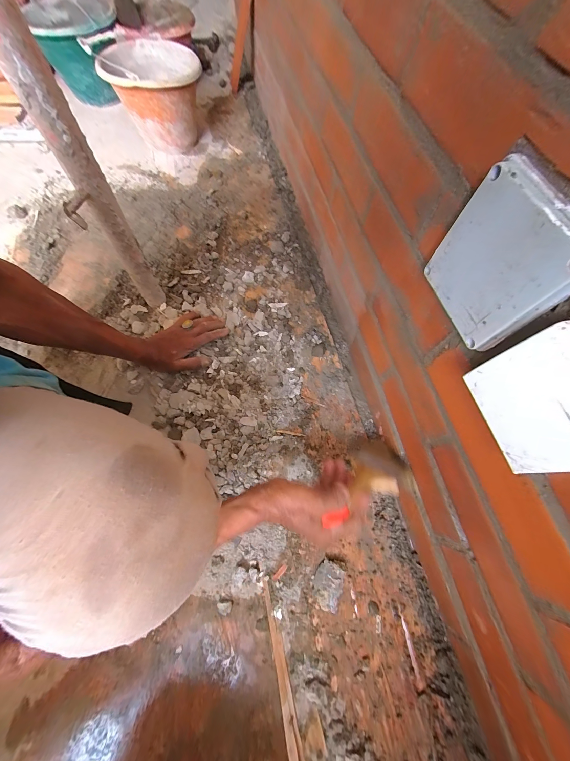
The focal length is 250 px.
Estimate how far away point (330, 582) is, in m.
0.39
